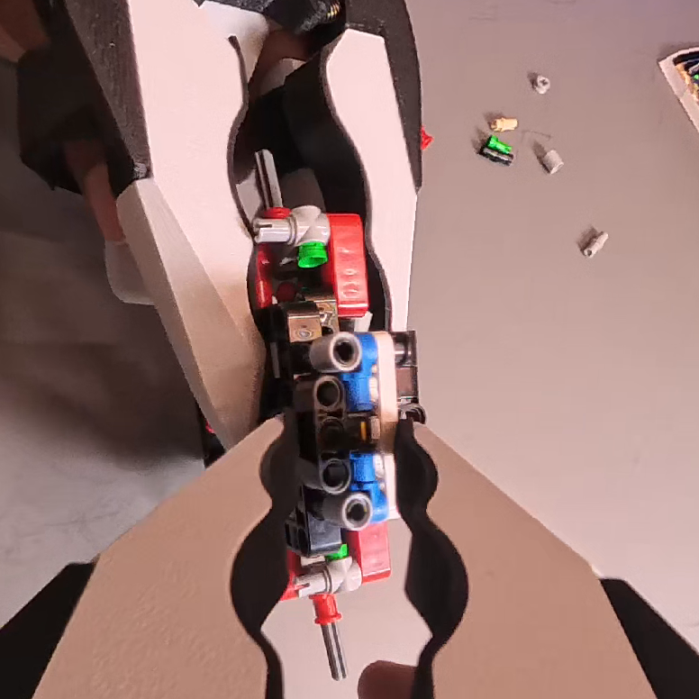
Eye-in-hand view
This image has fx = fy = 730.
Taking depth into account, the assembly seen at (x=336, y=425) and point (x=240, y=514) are 1.8 inches apart.
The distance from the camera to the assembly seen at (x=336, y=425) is 5.7 inches.
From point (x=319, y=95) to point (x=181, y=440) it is 4.9 inches.
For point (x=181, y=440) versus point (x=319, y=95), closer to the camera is point (x=319, y=95).
